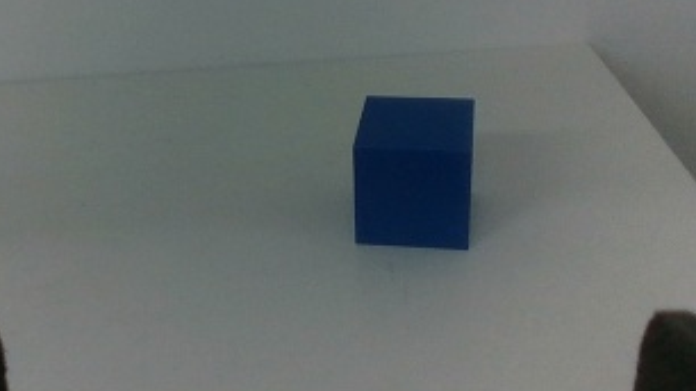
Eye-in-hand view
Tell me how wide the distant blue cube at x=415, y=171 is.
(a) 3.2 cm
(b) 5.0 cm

b

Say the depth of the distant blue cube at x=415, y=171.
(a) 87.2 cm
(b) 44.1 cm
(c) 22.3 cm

b

